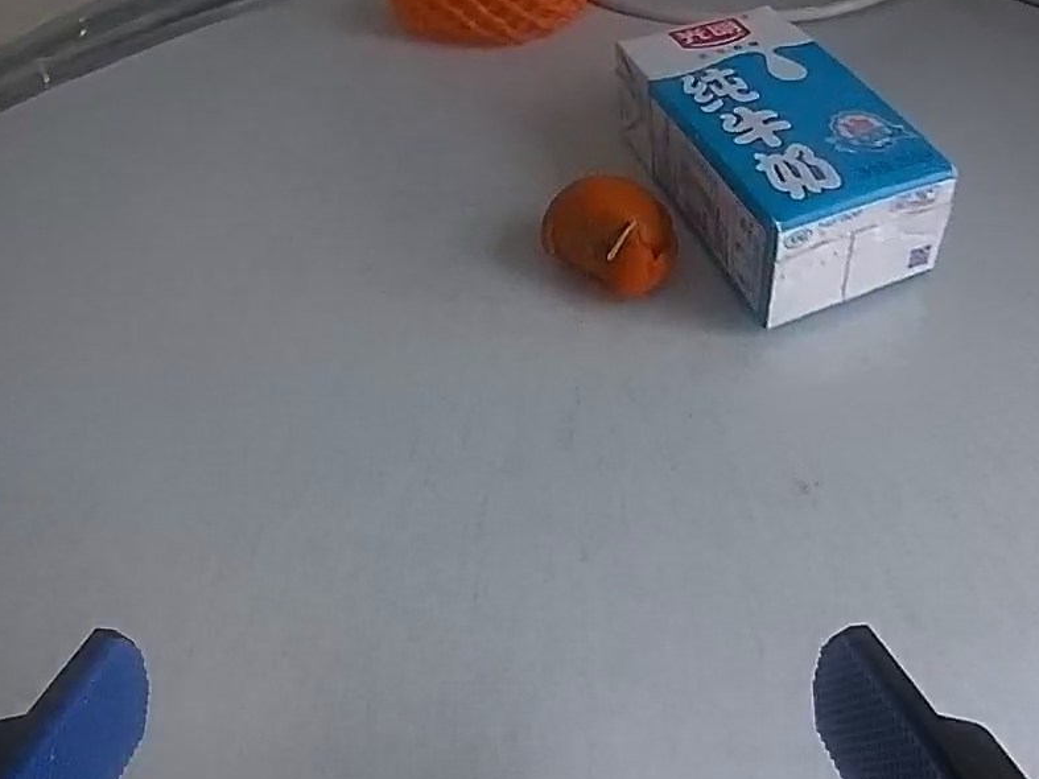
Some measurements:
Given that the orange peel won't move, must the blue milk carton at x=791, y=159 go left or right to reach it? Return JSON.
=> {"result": "left"}
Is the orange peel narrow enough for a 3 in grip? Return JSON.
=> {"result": true}
